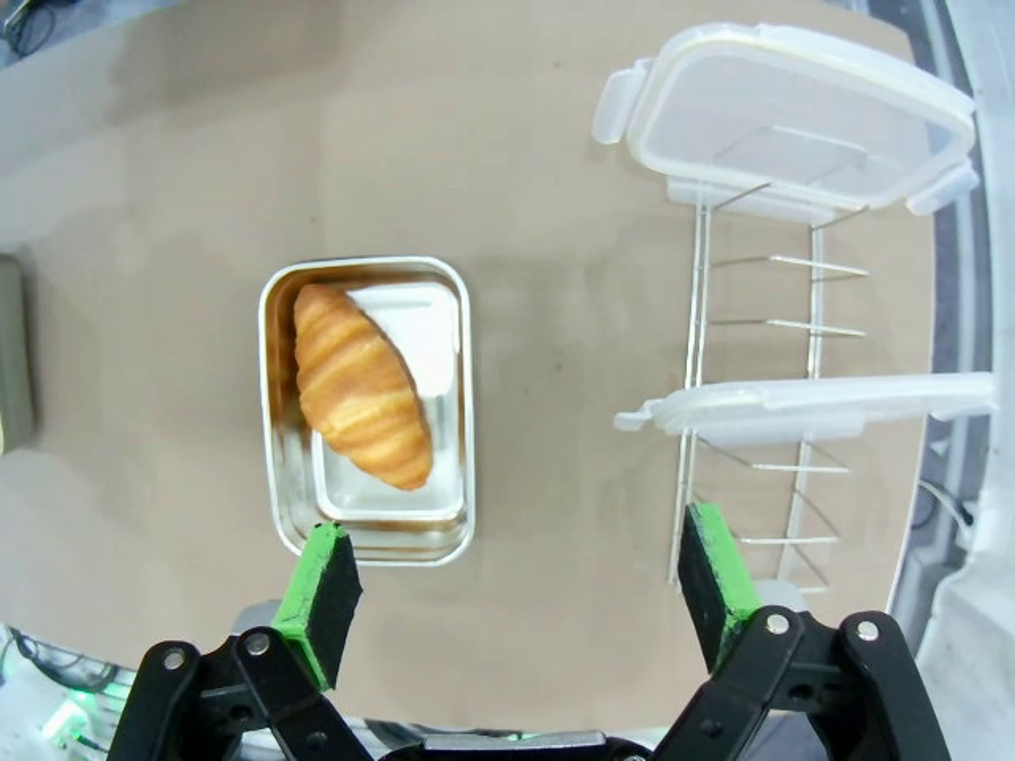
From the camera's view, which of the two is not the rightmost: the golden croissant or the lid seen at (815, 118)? the golden croissant
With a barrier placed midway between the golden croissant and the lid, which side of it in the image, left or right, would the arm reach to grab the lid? right
